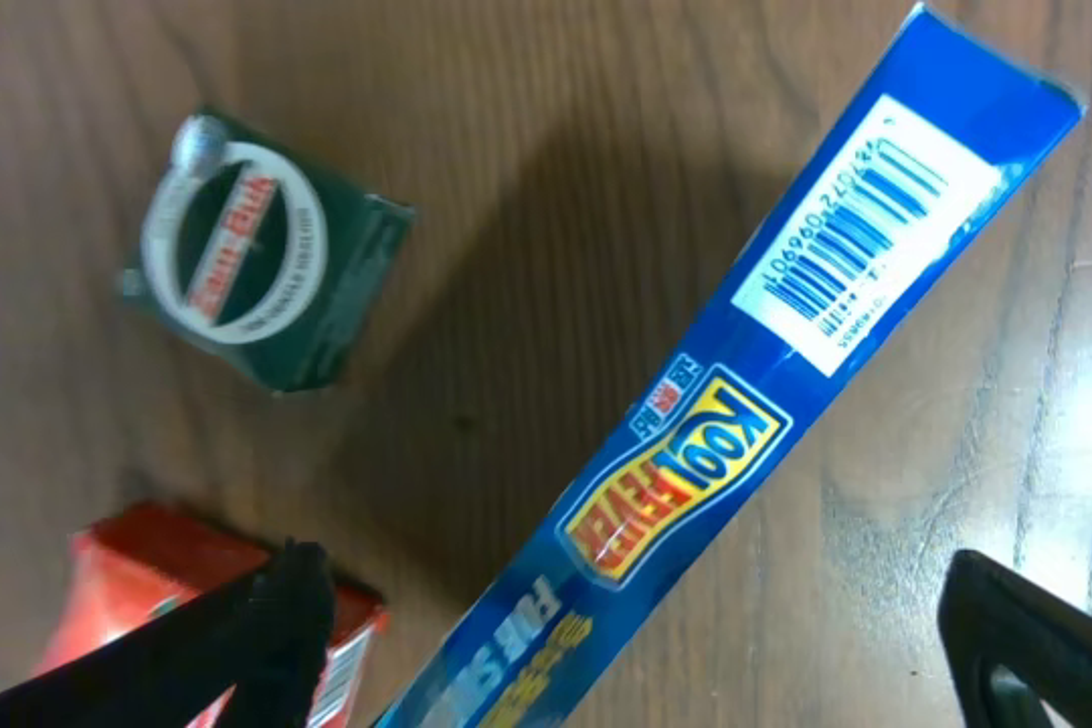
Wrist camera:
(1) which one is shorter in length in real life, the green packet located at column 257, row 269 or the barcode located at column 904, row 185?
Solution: barcode
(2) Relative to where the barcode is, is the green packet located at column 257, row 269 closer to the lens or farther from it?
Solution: farther
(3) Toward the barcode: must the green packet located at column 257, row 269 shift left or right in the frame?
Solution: right
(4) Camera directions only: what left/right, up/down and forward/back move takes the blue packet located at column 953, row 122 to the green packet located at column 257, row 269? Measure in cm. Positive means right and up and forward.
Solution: (-14.6, -0.6, +9.7)
